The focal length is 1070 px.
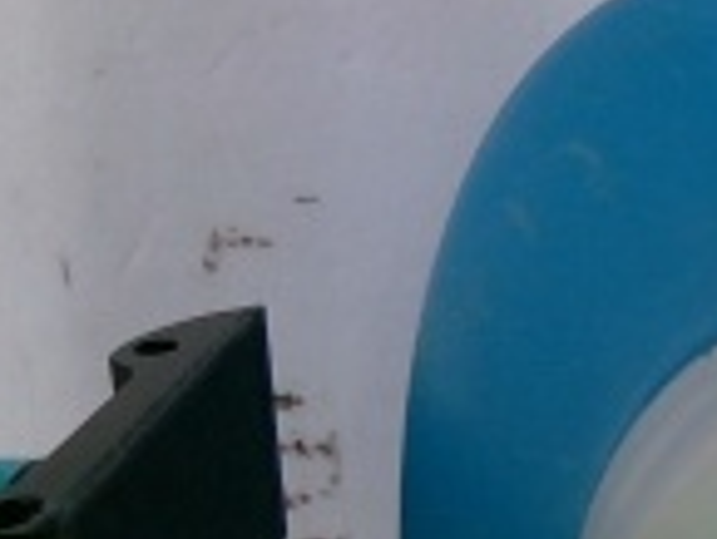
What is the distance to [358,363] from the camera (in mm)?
228

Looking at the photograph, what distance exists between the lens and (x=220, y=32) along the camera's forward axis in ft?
0.745

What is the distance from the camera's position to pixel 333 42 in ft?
0.734

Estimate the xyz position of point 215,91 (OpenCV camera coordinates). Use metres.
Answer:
(-0.027, -0.035, 0.228)

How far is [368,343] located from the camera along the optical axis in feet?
0.746

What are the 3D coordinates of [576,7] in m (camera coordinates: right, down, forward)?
(0.044, -0.053, 0.216)

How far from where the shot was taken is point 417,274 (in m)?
0.225

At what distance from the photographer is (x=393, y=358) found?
8.93 inches

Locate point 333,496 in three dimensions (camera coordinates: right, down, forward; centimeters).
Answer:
(-0.4, 4.8, 23.1)

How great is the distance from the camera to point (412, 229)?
0.224 m

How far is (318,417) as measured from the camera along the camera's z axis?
0.230 metres

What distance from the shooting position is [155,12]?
0.229 metres
